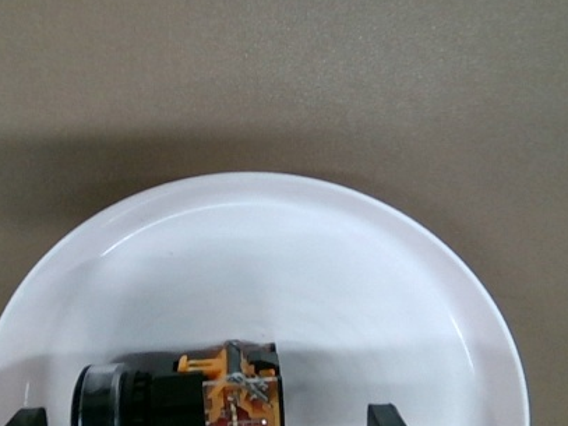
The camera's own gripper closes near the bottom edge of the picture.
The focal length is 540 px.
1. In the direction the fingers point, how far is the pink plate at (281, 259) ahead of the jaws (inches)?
1.0 in.
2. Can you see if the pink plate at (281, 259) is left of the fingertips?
No.
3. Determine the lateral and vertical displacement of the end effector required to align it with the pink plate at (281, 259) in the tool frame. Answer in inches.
0.9 in to the right; 1.7 in up.
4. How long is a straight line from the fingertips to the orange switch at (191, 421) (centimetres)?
0.6 cm.
